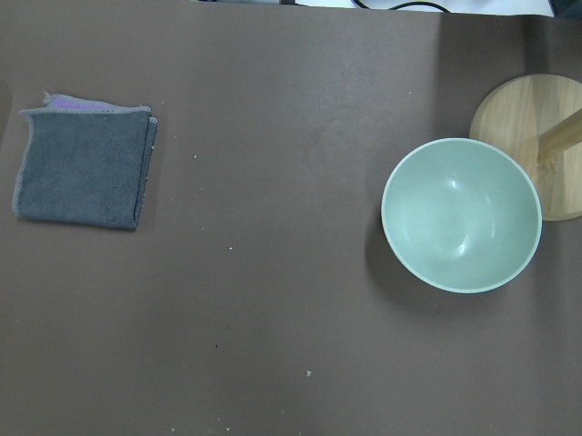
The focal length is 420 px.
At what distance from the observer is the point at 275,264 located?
408 mm

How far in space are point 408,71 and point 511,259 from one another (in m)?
0.217

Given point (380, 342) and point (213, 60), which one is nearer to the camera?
point (380, 342)

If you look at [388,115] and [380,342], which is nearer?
[380,342]

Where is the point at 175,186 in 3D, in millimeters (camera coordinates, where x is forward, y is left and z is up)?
(425, 117, 30)

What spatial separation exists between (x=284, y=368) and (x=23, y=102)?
1.271ft

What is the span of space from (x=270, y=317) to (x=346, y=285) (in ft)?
0.259

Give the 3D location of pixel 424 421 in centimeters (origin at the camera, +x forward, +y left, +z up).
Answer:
(37.9, -11.9, -18.5)

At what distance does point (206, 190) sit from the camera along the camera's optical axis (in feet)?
1.390

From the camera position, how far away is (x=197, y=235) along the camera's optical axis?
41.5 centimetres

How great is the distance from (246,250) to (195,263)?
0.052m

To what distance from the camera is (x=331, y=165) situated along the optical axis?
1.395ft

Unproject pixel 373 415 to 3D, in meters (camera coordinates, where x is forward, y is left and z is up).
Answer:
(0.381, -0.074, -0.180)

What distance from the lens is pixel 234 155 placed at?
0.430 metres

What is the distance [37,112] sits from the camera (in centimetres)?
43.1

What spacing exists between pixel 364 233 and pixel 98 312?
0.876 ft

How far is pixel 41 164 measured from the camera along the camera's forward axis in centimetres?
42.3

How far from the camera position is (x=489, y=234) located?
389 millimetres

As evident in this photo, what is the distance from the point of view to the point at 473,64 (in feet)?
1.451

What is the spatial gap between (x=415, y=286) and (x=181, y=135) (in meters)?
0.278
